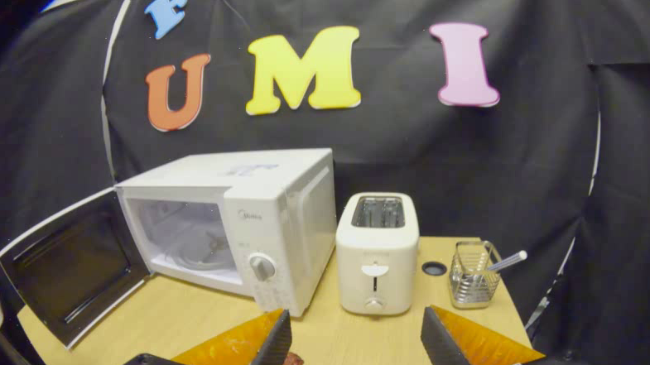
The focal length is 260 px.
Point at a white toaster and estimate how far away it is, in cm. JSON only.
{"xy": [377, 233], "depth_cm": 38.4}
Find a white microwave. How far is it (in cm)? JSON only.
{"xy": [230, 213], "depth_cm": 33.4}
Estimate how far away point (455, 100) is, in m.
0.594
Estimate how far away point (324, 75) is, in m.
0.651
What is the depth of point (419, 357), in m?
0.319
